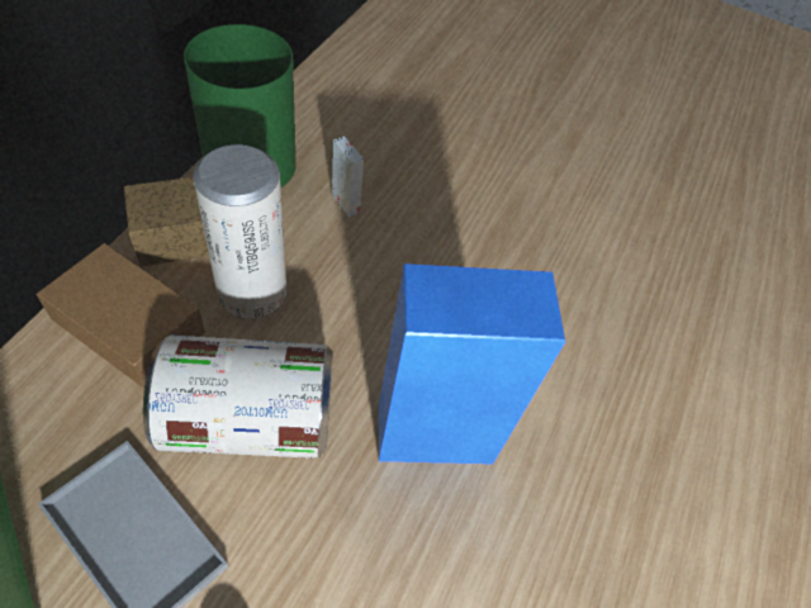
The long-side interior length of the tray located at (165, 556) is 10.3 centimetres.
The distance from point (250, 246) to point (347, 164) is 13.7 centimetres.
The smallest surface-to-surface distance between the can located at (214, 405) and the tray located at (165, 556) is 1.3 centimetres.
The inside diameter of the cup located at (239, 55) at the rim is 8.0 centimetres.
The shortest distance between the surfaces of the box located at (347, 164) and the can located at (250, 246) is 8.7 centimetres.
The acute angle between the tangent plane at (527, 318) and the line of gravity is 90 degrees.
